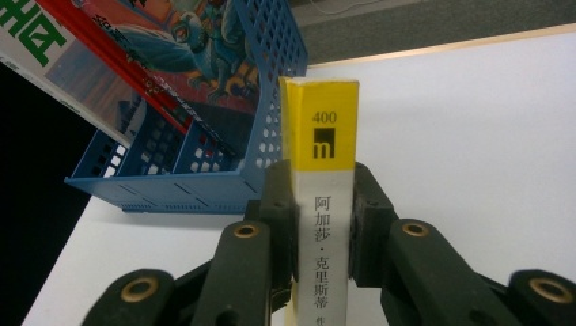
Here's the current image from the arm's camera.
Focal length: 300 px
Please tell me the depth of the point at (319, 313) as seen from the camera. (Unit: mm) No need to be exact. Just the number.
88
Give me the depth of the point at (344, 193). (Unit: mm) No need to be exact. Just the number.
82
Camera-to-point at (372, 150) range (mm)? No need to be exact. Just the number.
327
